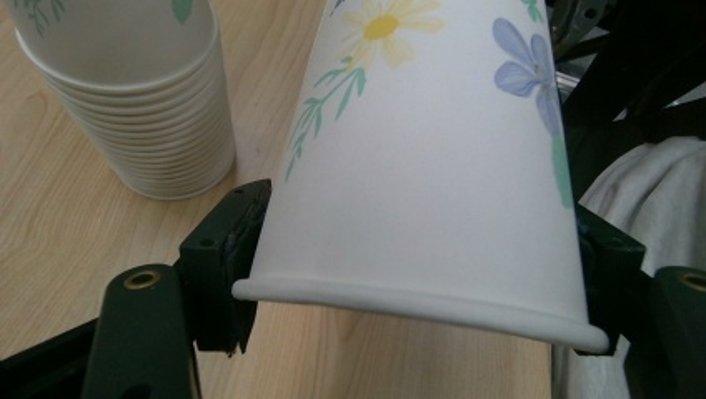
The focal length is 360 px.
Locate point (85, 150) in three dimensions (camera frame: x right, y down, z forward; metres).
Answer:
(-0.163, -0.030, 0.218)

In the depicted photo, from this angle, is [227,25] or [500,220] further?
[227,25]

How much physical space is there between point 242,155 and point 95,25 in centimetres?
12.7

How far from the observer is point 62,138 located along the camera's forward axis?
218mm

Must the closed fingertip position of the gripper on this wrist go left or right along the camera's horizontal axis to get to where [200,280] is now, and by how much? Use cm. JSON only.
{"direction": "left", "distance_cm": 3.9}

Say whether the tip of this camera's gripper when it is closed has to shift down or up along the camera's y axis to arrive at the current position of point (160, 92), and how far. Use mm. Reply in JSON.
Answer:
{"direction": "up", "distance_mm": 50}

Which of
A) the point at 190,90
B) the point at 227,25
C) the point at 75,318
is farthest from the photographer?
the point at 227,25

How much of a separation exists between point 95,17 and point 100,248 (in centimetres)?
13.1

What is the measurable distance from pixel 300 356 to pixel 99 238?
0.128m

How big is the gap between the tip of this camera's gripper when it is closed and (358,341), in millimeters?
114

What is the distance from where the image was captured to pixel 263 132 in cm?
24.9

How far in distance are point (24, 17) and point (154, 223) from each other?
4.65 inches

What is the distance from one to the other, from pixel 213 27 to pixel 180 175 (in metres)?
0.082

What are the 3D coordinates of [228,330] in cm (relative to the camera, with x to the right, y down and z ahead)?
(-2.5, 2.6, 7.3)

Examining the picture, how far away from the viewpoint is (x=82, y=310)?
0.181m

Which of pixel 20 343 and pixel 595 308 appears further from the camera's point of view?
pixel 20 343

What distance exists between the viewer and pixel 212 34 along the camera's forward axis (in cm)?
15.1

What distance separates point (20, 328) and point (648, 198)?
0.373 metres

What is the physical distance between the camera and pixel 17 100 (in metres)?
0.223

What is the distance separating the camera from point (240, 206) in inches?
3.21

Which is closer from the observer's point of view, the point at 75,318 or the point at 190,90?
the point at 190,90

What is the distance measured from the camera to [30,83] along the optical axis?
0.230 m

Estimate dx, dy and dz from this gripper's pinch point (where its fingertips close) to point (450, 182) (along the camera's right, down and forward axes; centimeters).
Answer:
(0.6, -1.0, -5.7)

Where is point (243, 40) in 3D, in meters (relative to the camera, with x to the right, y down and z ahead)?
(-0.086, -0.125, 0.282)

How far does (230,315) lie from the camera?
0.237ft

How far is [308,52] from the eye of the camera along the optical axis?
0.955 ft

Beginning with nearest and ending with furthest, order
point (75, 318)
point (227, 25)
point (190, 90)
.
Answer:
point (190, 90) → point (75, 318) → point (227, 25)
